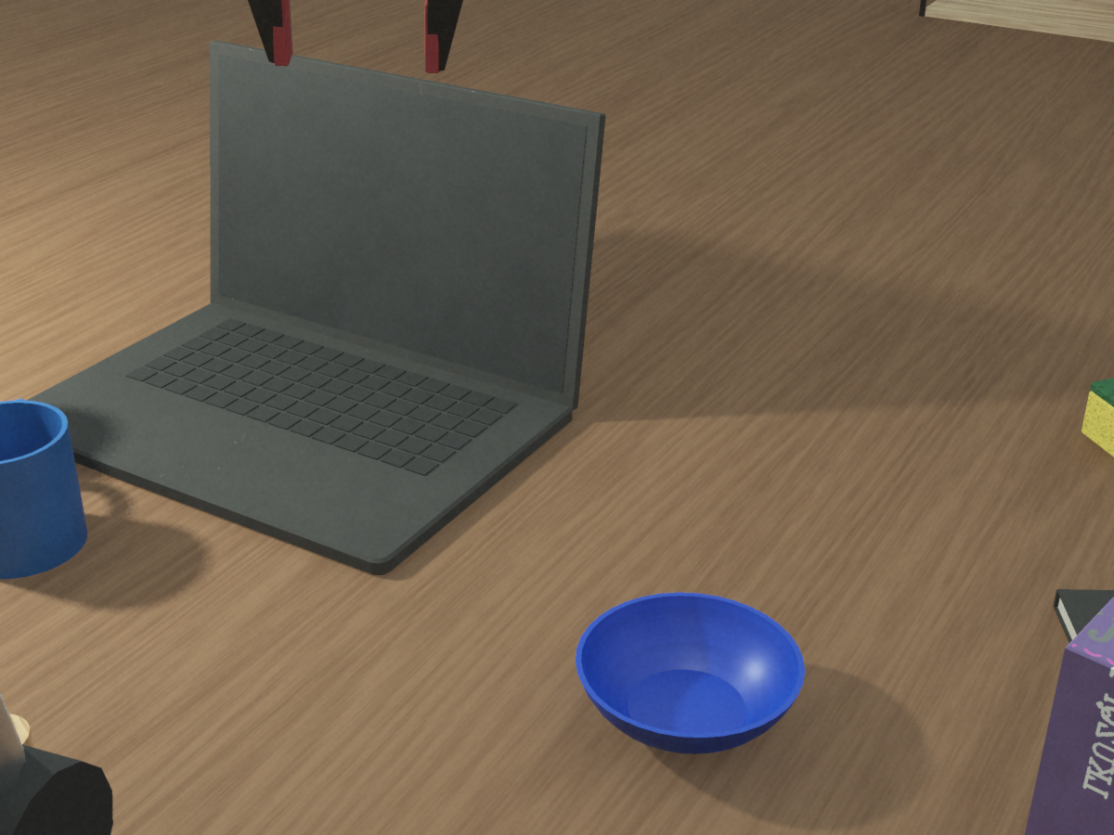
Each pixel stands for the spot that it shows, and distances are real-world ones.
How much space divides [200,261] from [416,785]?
68.2 centimetres

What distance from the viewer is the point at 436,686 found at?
791 millimetres

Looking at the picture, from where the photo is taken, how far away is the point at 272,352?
1.102m

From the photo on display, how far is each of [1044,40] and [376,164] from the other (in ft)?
3.857

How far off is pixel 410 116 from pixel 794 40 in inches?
39.33

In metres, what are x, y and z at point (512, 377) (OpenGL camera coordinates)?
(-0.031, 0.029, -1.050)

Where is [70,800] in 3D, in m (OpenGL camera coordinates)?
(-0.171, -0.134, -0.521)

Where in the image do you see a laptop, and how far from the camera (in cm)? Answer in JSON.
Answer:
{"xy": [360, 309], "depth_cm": 110.4}

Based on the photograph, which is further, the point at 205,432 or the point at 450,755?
the point at 205,432

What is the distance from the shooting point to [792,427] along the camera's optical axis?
103.4cm

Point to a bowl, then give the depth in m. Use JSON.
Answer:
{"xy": [690, 671], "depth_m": 0.796}

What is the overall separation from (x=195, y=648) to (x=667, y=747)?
0.273 metres

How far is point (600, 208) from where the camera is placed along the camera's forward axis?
54.81 inches

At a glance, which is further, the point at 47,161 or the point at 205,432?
the point at 47,161

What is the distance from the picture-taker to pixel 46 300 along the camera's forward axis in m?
1.211

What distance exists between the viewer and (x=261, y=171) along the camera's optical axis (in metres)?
1.115

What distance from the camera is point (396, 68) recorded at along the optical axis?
178.8 centimetres

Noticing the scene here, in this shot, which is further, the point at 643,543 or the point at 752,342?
the point at 752,342

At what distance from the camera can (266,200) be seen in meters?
1.120
